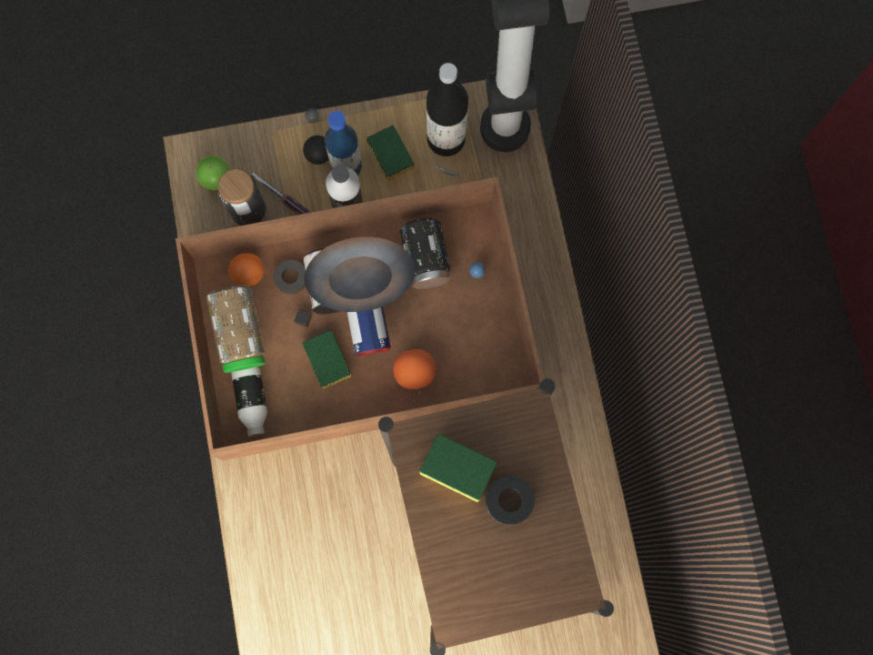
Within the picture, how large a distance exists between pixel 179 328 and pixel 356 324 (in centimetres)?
106.4

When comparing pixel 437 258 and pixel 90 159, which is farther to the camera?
pixel 90 159

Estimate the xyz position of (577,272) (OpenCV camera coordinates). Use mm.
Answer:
(335, -130, 2613)

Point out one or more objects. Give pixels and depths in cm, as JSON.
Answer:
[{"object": "jar", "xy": [235, 327], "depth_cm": 194.8}]

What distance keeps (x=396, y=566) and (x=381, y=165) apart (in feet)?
2.495

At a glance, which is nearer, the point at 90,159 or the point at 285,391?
the point at 285,391

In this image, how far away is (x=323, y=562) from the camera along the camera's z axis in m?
2.003

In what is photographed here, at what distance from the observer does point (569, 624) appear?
6.498 feet

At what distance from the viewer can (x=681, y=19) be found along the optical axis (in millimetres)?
3092

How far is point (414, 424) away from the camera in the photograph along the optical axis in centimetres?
150.6

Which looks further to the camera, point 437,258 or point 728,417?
point 437,258

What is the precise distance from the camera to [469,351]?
2084 mm

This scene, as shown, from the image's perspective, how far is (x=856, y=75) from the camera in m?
3.057

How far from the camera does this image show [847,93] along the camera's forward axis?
2672mm

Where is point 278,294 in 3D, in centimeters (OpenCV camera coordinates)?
(-30.1, -6.3, 210.6)

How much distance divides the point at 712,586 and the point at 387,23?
1.864m

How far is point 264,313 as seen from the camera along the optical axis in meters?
2.098

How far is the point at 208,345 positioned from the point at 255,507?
31.8cm
